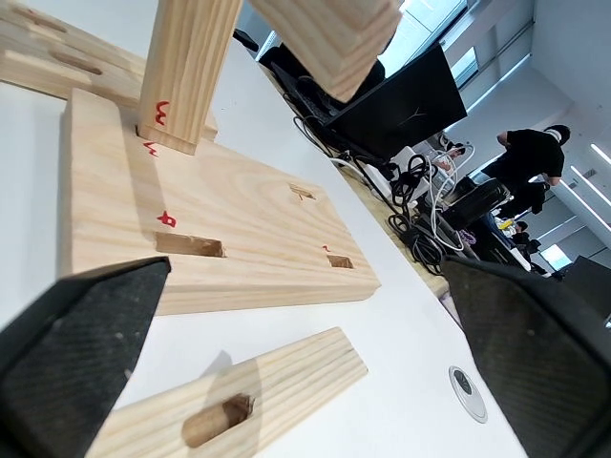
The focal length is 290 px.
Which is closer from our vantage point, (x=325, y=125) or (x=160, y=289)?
(x=160, y=289)

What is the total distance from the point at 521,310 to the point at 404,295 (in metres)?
0.313

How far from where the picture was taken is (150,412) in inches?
4.09

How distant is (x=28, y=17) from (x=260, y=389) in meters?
0.296

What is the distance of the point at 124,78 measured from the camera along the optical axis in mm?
223

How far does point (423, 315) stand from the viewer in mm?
359

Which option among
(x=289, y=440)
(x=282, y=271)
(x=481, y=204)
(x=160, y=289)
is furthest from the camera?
(x=481, y=204)

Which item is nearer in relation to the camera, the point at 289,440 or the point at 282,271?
the point at 289,440

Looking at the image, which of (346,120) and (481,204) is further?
(481,204)

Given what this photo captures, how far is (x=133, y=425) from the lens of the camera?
9.8 centimetres

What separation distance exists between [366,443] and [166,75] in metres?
0.252

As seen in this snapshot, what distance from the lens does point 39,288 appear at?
0.402ft

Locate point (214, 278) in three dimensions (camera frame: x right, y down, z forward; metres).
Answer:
(-0.048, 0.016, 0.152)

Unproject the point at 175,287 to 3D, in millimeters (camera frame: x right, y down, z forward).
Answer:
(-61, 19, 135)

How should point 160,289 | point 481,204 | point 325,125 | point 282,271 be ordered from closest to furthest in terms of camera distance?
point 160,289 < point 282,271 < point 325,125 < point 481,204

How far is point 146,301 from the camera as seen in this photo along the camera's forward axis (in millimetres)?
80

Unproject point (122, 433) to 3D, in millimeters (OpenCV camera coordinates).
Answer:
(-60, 61, 95)

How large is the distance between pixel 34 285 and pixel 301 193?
0.215 m

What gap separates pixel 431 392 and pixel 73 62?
382 mm

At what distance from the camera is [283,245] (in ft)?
0.691

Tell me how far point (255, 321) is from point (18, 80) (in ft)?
0.685

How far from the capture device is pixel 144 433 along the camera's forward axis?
0.098 metres

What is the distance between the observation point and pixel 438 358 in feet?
1.029
